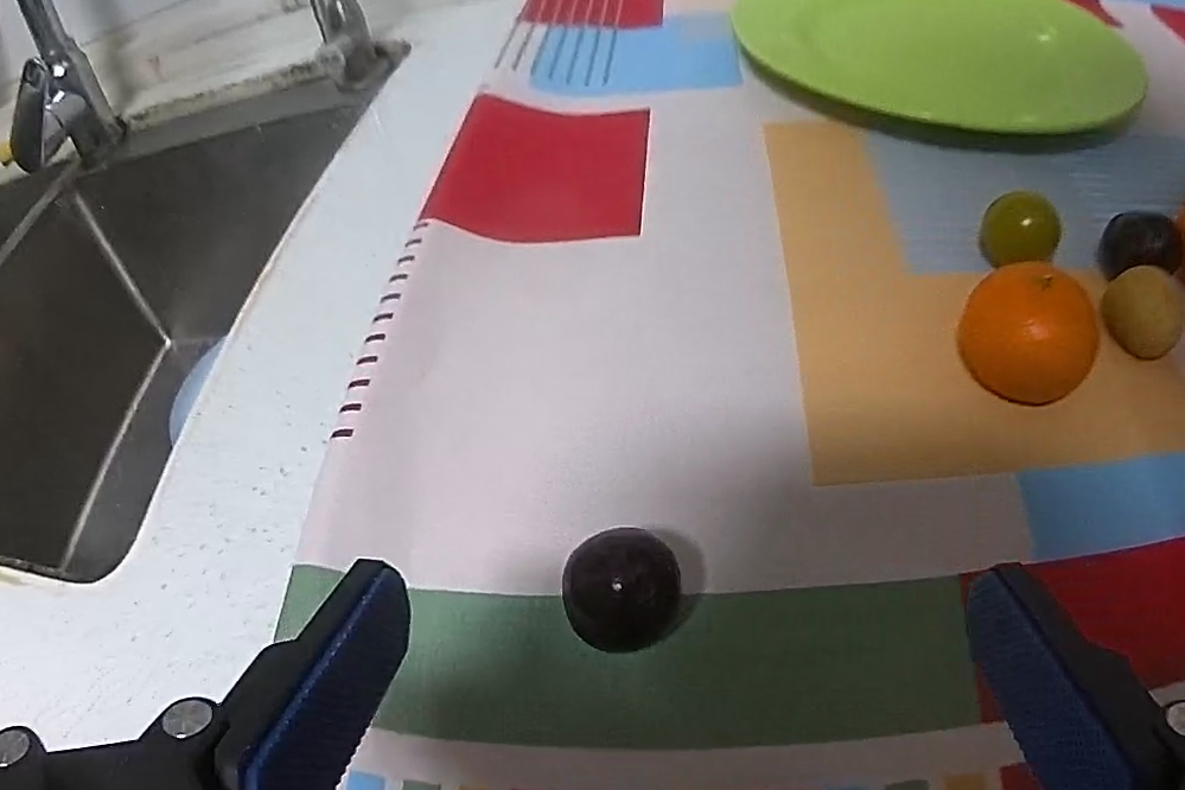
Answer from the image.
the dark fruit at pixel (625,575) real width: 25 mm.
nearest to cam (the dark fruit at pixel (625,575)|the orange fruit at pixel (1027,324)): The dark fruit.
